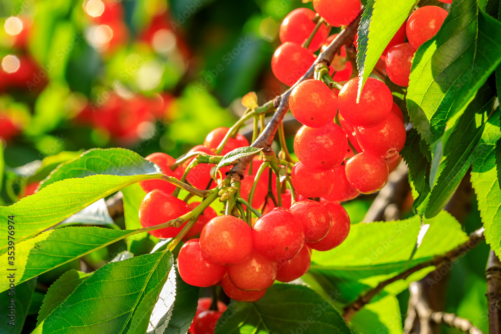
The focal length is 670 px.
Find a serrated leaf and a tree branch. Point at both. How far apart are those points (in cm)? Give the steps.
Serrated leaf: pixel (460, 151), depth ~ 22.7 cm
Tree branch: pixel (410, 271), depth ~ 31.8 cm
Offset in the image plane ~ 5.5 cm
Depth offset = 31.8 - 22.7 = 9.1 cm
Total distance = sqrt(offset in the image plane**2 + depth offset**2) = sqrt(5.5**2 + 9.1**2) = 10.6 cm
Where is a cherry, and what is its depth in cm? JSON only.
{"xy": [321, 146], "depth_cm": 23.9}
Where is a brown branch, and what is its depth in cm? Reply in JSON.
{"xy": [283, 100], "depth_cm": 26.9}
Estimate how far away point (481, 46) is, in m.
0.21
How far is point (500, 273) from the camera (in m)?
0.29
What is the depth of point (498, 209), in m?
0.24
